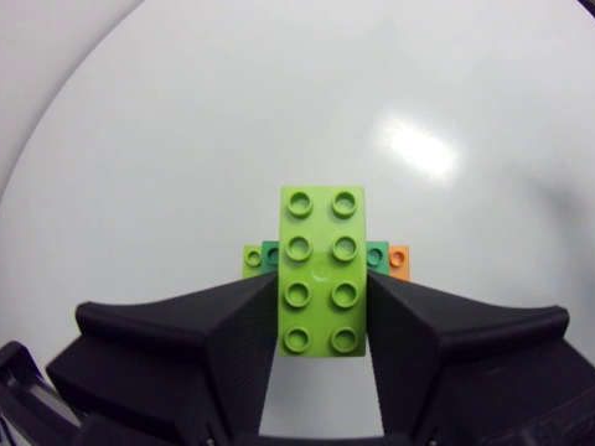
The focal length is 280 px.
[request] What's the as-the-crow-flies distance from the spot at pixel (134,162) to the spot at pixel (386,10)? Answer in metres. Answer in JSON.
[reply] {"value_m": 0.327}
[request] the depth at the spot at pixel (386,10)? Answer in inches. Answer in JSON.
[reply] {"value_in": 9.7}
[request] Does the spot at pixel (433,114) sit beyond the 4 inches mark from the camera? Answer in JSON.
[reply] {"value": true}
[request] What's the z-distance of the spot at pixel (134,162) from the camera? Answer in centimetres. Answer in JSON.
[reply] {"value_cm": 24.7}
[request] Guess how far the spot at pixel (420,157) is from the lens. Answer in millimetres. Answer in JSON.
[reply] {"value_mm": 207}
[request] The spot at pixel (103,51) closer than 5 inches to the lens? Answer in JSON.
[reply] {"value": false}
